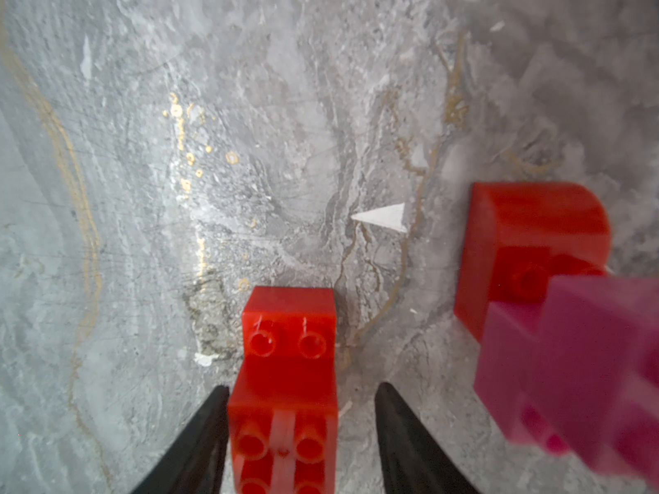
Q: Which vertical way does the arm shift, in its camera's picture, to aim straight at the red lego brick at pixel x=536, y=235? Reply in plain English.
A: Up, in the camera frame.
Q: the depth at the red lego brick at pixel x=536, y=235? Reply in plain English.
A: Approximately 7.9 cm.
Q: How far is the red lego brick at pixel x=536, y=235 laterally from where the fingertips are? Reply in plain English.
A: Should be 6.6 cm right.
